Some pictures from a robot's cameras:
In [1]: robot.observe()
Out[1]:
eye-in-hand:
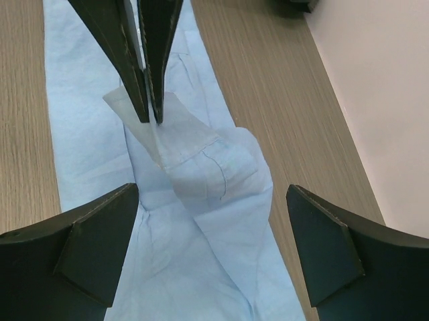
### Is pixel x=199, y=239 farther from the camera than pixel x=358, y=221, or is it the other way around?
pixel x=199, y=239

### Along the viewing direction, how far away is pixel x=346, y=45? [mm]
541 mm

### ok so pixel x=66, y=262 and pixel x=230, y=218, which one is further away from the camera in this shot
pixel x=230, y=218

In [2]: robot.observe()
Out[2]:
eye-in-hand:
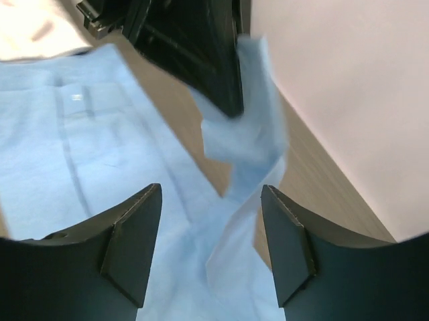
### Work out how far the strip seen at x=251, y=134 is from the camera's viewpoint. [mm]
173 mm

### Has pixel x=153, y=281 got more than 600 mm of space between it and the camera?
no

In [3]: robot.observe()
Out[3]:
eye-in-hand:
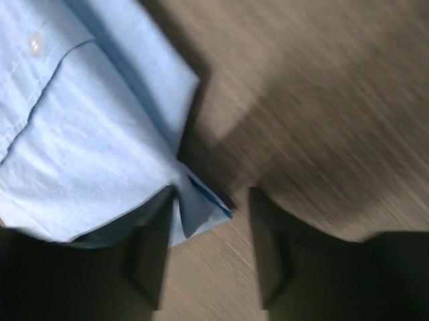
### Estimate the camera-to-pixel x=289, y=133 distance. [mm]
132 mm

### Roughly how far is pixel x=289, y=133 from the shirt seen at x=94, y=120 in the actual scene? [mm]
114 mm

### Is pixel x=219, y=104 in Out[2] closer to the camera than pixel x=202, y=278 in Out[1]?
yes

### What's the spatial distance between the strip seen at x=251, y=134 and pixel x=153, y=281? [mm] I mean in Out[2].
242 mm

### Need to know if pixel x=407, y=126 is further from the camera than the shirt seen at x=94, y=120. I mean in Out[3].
no

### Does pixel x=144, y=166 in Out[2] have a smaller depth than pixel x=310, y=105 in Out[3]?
no

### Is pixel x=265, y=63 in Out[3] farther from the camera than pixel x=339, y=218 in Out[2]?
no

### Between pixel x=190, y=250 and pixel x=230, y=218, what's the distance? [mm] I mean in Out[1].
67 mm

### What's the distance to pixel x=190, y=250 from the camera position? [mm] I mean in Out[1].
329 mm

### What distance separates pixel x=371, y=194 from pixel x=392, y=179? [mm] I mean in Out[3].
12 mm

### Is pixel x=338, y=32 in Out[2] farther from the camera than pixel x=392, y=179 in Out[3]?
yes

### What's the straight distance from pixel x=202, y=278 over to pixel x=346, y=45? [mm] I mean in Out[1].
528 mm

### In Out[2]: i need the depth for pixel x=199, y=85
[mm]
157 mm

